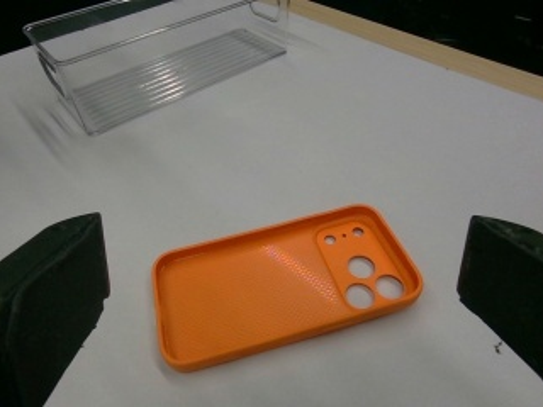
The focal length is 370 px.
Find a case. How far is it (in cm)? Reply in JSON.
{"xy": [263, 297], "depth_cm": 22.3}
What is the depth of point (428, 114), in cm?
34.5
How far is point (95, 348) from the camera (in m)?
0.207
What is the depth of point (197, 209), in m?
0.275
